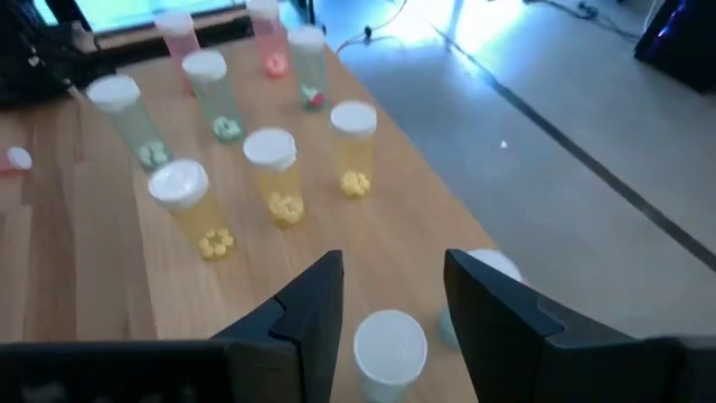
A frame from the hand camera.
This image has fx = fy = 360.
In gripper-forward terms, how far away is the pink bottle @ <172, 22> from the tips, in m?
About 0.205 meters.
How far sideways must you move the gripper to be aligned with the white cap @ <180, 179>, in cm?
Left 10.0 centimeters.
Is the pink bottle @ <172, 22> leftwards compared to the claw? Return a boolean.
True
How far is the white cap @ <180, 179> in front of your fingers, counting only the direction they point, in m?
About 0.072 meters.
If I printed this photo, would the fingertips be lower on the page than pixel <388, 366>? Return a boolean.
False.
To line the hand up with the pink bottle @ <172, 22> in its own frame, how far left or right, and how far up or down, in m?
Left 0.156 meters, then up 0.087 meters.
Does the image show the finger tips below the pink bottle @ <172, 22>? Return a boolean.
True.
